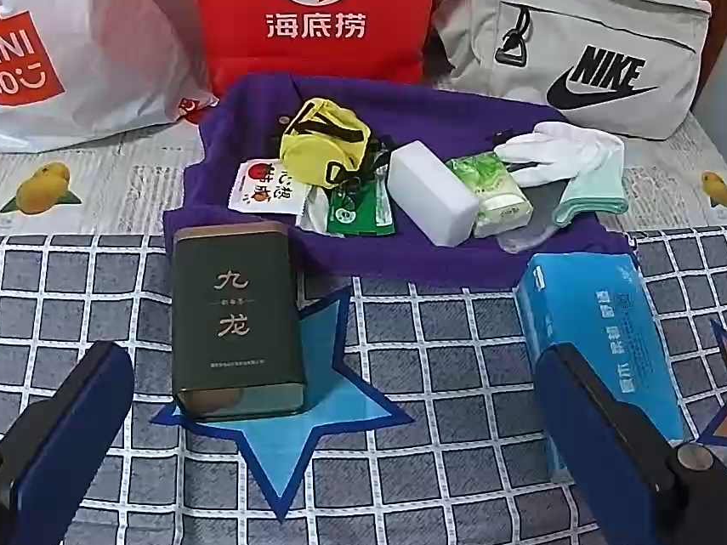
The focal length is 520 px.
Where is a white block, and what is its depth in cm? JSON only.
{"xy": [425, 190], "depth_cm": 40.5}
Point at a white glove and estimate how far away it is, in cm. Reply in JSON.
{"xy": [557, 151], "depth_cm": 43.4}
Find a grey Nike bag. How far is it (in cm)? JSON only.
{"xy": [599, 51], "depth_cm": 48.7}
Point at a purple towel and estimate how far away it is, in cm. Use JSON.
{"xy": [458, 124], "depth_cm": 52.6}
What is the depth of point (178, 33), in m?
0.556
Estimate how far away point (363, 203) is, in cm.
44.2
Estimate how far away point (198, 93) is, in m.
0.543
